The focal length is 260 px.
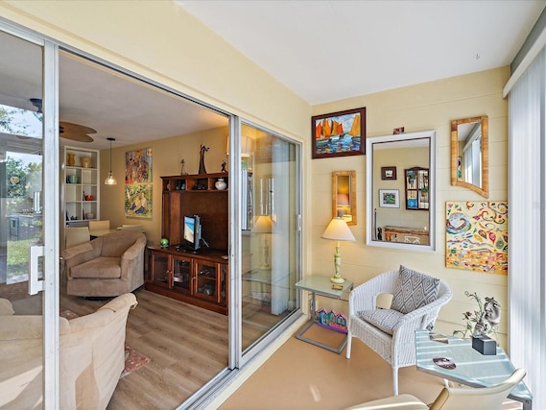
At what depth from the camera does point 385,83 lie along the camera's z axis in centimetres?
270

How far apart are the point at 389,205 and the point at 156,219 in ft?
12.4

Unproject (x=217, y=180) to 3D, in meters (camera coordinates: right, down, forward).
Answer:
(-0.82, -0.35, 3.73)

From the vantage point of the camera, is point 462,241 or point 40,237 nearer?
point 40,237

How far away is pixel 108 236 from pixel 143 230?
636 millimetres

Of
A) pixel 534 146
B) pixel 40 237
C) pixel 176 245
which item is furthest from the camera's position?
pixel 176 245

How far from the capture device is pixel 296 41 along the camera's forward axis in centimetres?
197

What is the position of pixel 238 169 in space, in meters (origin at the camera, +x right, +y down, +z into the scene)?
(-0.30, -0.30, 2.19)

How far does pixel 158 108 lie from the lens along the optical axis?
308 centimetres

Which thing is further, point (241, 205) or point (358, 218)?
point (358, 218)

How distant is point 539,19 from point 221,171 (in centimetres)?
334

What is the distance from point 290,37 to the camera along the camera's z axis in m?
1.92

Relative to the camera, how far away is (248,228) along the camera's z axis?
7.98ft

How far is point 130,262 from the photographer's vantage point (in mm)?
3657

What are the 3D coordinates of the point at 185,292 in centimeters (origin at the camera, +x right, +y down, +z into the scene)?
(-128, 128, 369)

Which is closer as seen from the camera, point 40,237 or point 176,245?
point 40,237

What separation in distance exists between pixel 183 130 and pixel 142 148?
1.34 metres

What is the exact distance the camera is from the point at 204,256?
3449 millimetres

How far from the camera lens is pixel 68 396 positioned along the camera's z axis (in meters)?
1.35

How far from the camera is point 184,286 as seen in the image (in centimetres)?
374

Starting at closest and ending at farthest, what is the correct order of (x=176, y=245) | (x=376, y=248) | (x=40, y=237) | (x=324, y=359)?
(x=40, y=237) < (x=324, y=359) < (x=376, y=248) < (x=176, y=245)

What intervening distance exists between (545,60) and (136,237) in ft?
16.0

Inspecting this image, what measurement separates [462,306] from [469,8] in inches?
96.4
